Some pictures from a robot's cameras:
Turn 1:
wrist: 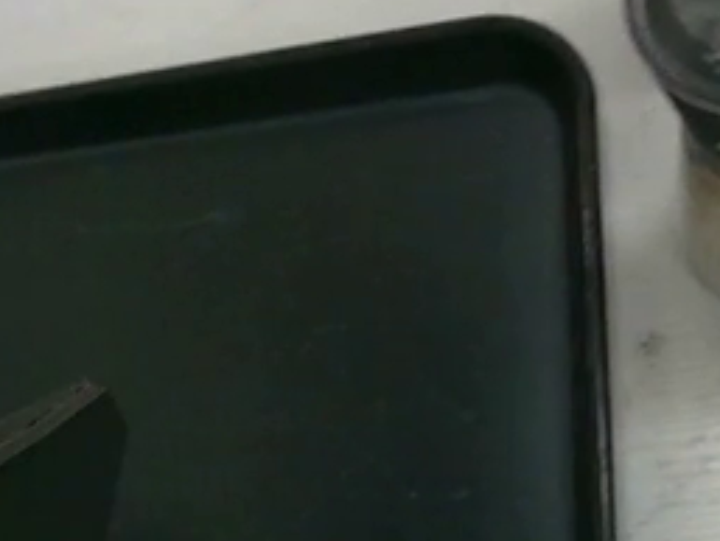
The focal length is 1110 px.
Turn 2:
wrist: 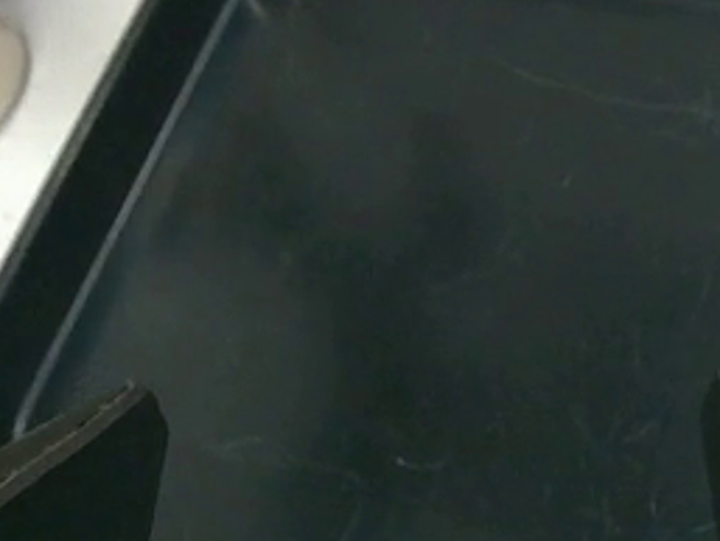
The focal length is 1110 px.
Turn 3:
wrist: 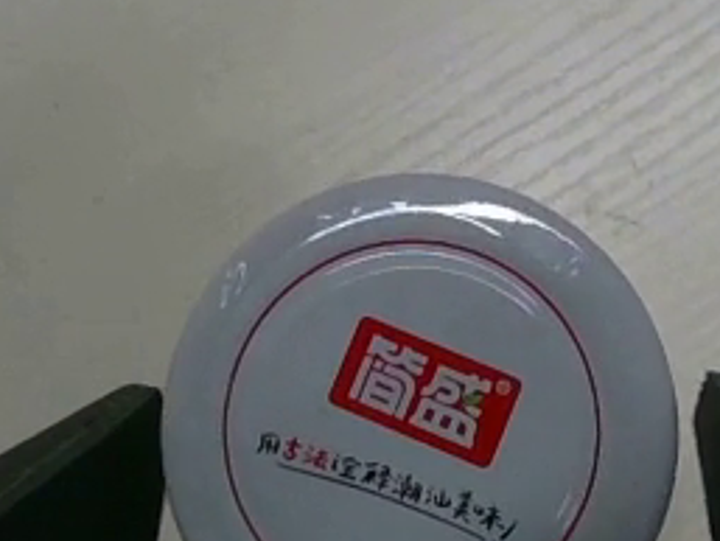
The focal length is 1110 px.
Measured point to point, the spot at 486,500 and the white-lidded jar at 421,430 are 11mm apart.
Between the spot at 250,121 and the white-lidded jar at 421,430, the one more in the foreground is the white-lidded jar at 421,430.
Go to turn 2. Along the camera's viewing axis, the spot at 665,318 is 288mm out.
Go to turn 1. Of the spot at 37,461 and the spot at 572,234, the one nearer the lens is the spot at 37,461.
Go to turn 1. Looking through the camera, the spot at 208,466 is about 371mm away.
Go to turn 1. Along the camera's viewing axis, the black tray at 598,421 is 306mm out.
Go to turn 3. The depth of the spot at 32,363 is 237mm.
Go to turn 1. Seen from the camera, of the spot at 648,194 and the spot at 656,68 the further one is the spot at 648,194.
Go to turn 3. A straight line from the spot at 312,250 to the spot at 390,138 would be 103mm long.
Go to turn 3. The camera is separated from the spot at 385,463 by 127mm.
